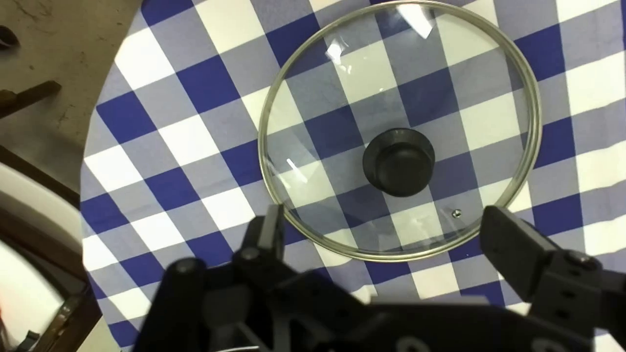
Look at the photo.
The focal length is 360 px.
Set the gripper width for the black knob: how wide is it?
Just about 0.055 metres.
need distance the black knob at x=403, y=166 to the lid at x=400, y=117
Around 0.061 metres, point to point.
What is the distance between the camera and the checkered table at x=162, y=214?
Looks like 0.379 metres.
